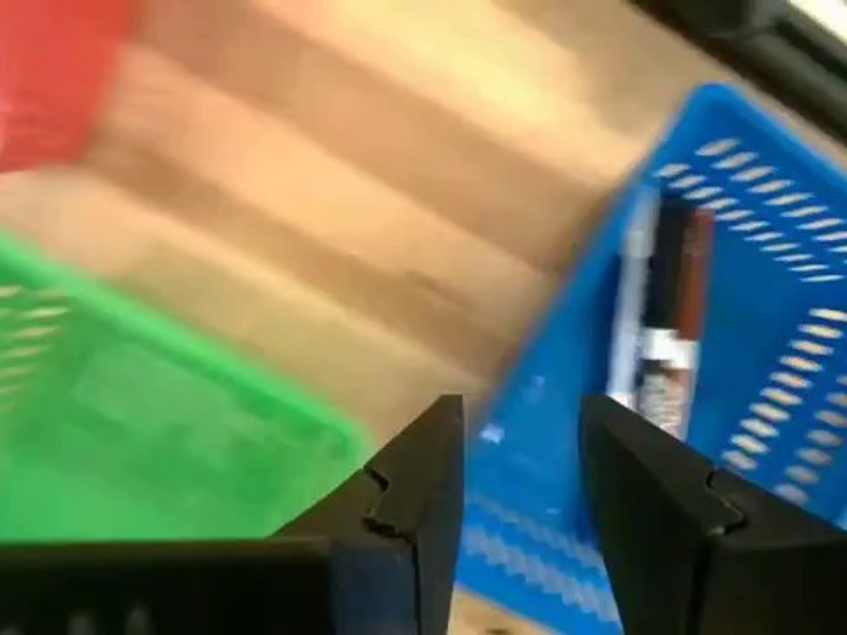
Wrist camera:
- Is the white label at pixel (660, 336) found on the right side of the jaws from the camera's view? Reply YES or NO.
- YES
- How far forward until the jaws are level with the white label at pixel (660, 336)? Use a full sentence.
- Looking down the gripper's axis, the fingertips are behind the white label at pixel (660, 336) by 88 mm.
